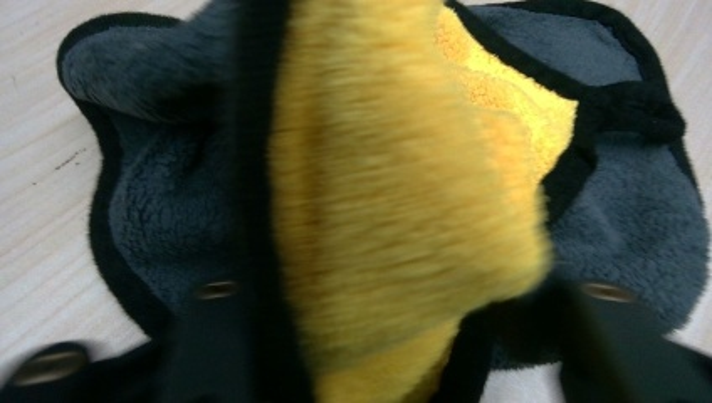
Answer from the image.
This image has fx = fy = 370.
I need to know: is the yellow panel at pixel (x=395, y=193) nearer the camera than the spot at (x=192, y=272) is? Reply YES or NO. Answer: YES
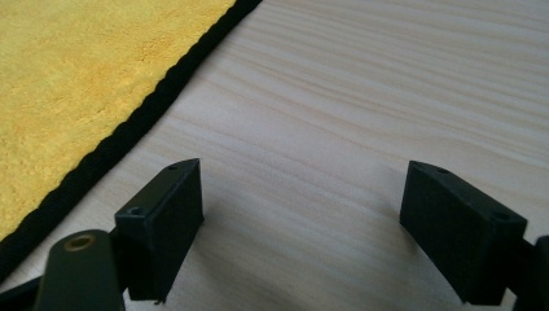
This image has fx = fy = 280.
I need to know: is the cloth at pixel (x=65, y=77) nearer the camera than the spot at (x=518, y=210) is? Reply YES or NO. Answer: NO
